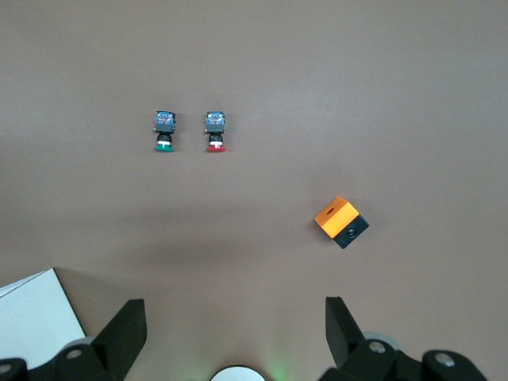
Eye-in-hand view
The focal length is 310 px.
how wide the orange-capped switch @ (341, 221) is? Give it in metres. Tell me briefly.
From the image, the width of the orange-capped switch @ (341, 221) is estimated at 0.09 m.
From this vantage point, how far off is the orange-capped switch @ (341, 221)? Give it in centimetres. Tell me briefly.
Looking through the camera, the orange-capped switch @ (341, 221) is about 59 cm away.
